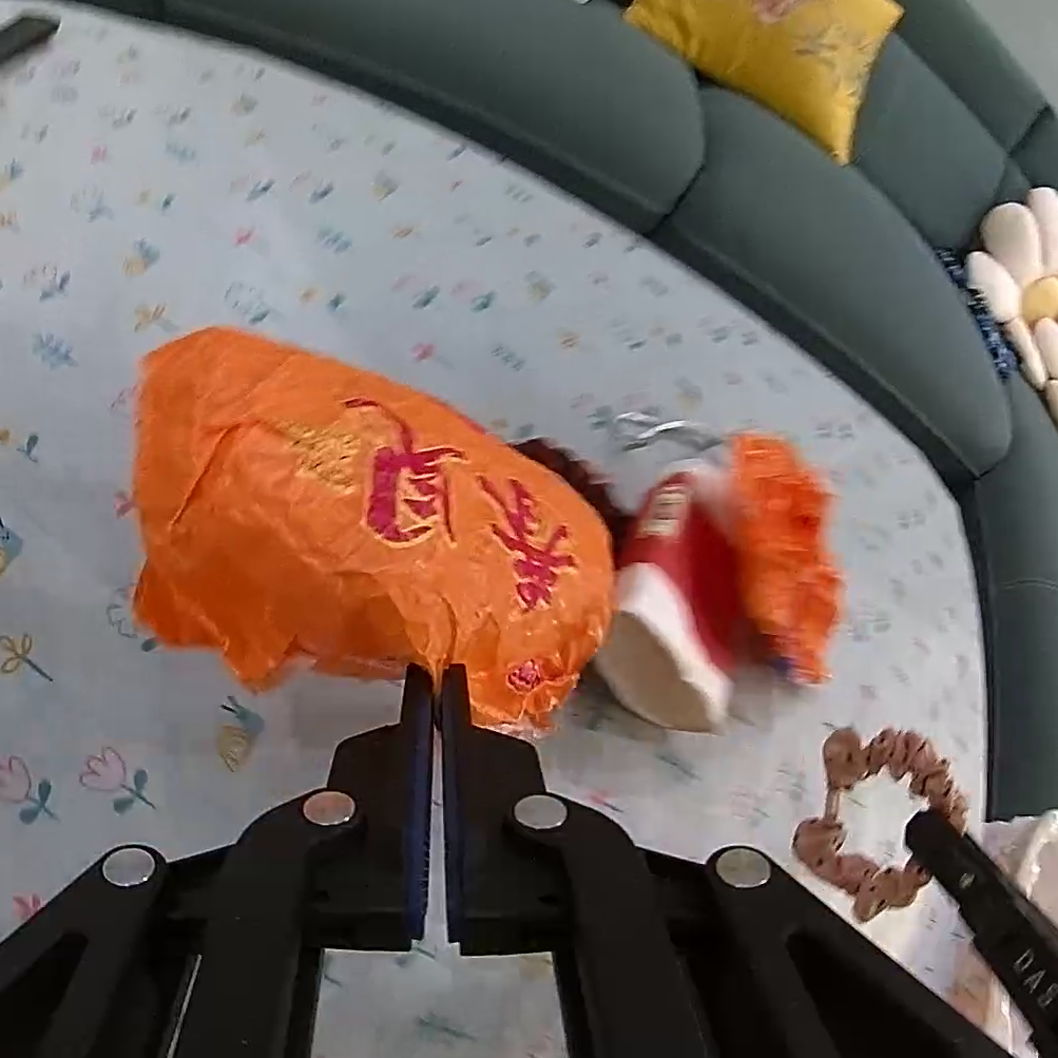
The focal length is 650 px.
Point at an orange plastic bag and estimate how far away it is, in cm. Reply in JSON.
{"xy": [331, 519], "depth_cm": 12.1}
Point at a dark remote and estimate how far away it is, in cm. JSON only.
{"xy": [26, 29], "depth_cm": 26.7}
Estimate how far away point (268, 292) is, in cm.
25.7
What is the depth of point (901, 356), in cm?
71.4
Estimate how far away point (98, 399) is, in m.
0.211
